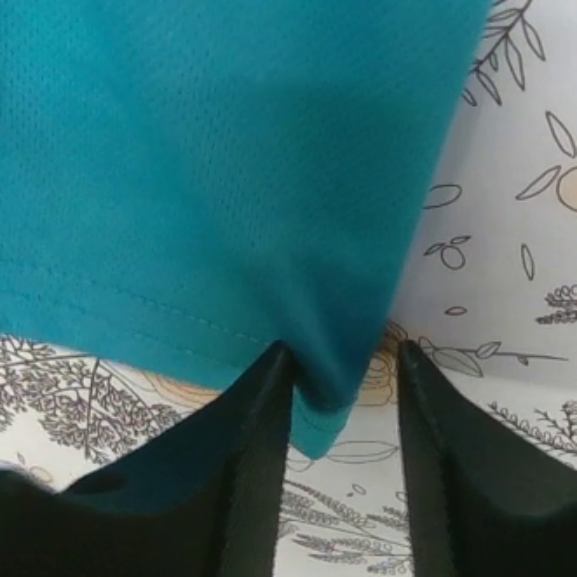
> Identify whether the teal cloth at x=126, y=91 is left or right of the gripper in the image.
left
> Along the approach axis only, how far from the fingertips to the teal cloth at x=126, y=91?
approx. 0.026m
